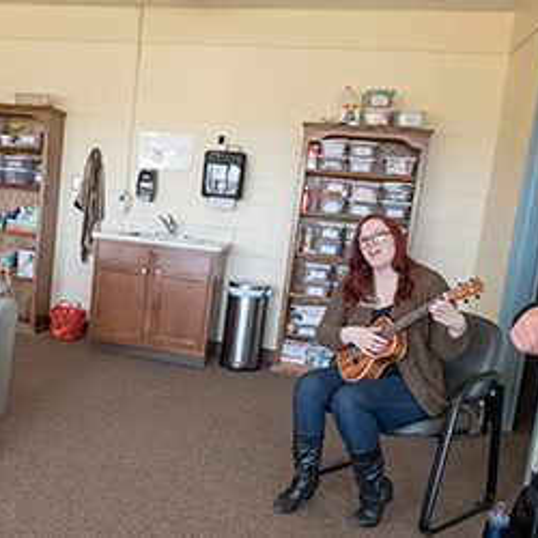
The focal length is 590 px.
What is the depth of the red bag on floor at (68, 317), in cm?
456.6
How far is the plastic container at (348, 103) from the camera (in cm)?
399.6
